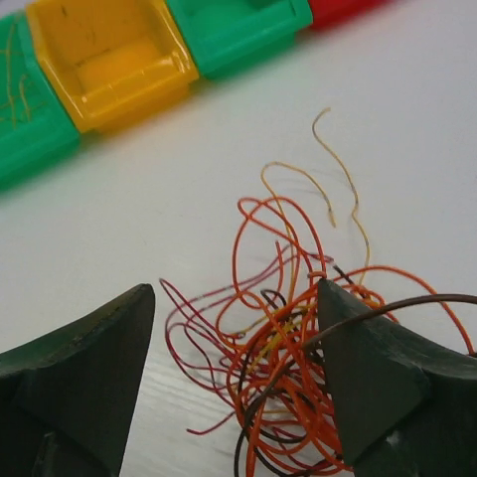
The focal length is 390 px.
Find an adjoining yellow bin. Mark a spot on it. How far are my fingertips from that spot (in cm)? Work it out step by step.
Where the fingertips would meet: at (234, 292), depth ≈ 14.9 cm
Adjoining yellow bin: at (114, 60), depth ≈ 45.8 cm
Forward = object depth − fingertip depth = 45.8 − 14.9 = 30.9 cm
Right of the fingertips ≈ -15.2 cm
Down from the fingertips ≈ -23.2 cm
Distance = √(forward² + right² + down²) = √(30.9² + (-15.2)² + (-23.2)²) = 41.5 cm
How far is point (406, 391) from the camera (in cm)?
6.6
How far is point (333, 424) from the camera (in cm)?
19.4
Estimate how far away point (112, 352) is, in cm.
10.4
